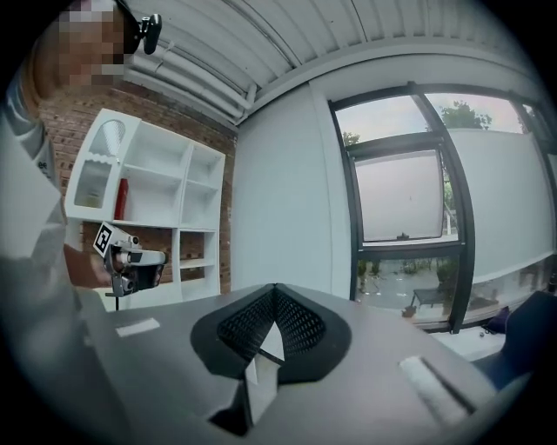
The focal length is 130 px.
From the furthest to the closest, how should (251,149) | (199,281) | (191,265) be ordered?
(251,149), (199,281), (191,265)

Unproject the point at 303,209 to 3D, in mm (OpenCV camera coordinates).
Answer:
(182, -74, 913)

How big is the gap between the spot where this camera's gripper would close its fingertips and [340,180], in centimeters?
81.4

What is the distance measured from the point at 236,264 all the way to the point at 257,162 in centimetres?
107.2

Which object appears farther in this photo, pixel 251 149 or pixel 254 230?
pixel 251 149

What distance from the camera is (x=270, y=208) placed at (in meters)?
1.089

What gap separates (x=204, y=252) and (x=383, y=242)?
5.034ft

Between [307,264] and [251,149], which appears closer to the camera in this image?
[307,264]

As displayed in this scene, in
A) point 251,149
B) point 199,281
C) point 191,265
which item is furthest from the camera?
point 251,149

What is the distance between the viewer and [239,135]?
1520mm

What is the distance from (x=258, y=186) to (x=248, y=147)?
56.9 cm

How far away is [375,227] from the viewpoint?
95.0cm

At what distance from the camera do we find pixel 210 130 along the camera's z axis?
47.98 inches

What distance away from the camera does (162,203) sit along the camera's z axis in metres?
0.795

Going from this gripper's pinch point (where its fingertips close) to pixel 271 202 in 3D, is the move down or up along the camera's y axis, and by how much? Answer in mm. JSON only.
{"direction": "up", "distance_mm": 207}

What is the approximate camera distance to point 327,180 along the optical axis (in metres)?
0.801

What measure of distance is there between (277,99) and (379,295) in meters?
2.259

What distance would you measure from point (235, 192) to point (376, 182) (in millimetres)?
1390

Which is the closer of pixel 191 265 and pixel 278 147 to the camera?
pixel 191 265

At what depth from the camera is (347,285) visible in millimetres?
723

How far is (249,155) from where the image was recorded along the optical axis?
1337 millimetres

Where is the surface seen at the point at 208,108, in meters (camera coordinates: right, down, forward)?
(-0.734, -1.199, 1.050)

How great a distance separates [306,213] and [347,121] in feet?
3.628

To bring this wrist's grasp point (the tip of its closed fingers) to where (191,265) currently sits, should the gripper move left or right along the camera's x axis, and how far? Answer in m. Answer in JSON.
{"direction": "left", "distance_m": 0.587}

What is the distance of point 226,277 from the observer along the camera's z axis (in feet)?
4.234

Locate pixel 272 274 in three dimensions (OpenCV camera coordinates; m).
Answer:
(-0.037, 0.433, 1.011)

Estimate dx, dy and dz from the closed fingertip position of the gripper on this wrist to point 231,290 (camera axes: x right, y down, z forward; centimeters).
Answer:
(-49.6, 72.7, 120.6)
